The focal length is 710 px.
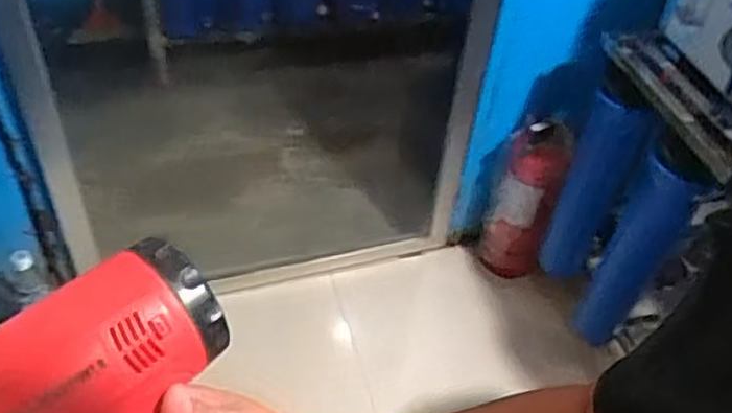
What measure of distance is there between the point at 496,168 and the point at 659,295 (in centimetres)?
50.0

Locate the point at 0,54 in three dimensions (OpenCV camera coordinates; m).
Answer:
(-0.604, -0.250, 1.173)

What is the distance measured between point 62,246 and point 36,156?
8.90 inches

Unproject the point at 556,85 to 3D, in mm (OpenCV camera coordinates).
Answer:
(433, -276, 1609)

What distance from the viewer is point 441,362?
209.1 centimetres

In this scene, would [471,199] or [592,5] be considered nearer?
[592,5]

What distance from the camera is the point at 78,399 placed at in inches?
11.95

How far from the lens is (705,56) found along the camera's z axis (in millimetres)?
1247

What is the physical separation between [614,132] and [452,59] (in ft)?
3.406

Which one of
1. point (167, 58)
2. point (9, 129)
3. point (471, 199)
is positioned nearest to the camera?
point (9, 129)

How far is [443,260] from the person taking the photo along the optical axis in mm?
1937

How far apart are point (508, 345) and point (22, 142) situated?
50.35 inches

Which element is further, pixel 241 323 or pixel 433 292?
pixel 433 292

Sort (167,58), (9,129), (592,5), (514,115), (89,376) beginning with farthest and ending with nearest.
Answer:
(167,58) > (514,115) > (592,5) > (9,129) > (89,376)

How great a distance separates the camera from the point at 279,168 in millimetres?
2110

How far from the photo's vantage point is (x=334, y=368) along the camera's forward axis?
1.938 metres

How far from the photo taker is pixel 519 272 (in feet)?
6.139

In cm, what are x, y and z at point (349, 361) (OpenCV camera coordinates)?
(-4.6, 42.8, 195.4)

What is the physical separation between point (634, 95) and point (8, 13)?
1.127 m

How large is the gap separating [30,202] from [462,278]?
112.9 centimetres

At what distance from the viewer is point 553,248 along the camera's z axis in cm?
162.6

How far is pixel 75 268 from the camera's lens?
62.11 inches

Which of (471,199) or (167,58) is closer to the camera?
(471,199)
